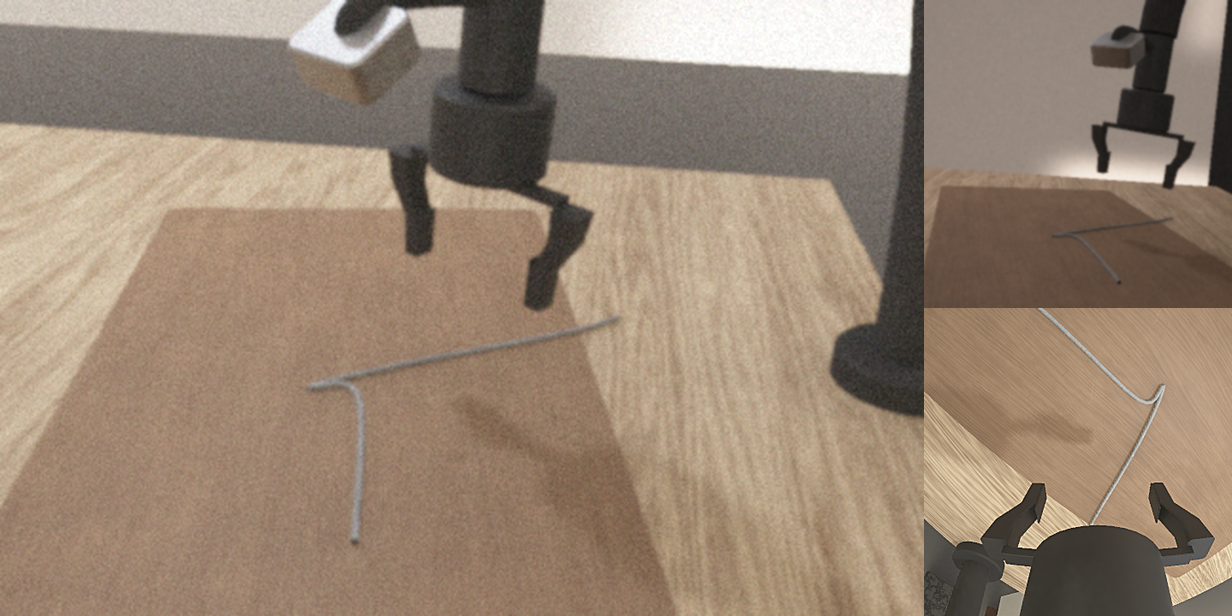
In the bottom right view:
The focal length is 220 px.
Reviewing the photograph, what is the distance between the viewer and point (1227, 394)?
0.634 feet

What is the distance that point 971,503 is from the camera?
264mm

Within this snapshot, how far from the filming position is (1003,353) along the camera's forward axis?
18.0 cm

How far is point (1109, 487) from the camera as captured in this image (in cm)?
24.9

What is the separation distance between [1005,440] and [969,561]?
211 mm

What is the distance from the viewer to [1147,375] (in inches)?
7.46

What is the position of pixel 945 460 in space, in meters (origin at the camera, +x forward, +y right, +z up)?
(0.234, -0.161, 0.002)

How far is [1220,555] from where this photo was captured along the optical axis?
0.332m

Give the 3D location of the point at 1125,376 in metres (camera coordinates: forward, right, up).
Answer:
(0.191, 0.043, 0.080)

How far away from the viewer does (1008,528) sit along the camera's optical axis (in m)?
0.119

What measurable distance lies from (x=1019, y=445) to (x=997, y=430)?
0.028 m

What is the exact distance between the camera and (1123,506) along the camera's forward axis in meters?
0.263

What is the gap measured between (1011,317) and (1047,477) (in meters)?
0.170

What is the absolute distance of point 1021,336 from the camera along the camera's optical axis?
173 mm

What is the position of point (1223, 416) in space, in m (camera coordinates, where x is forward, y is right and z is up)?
(0.206, 0.164, 0.052)
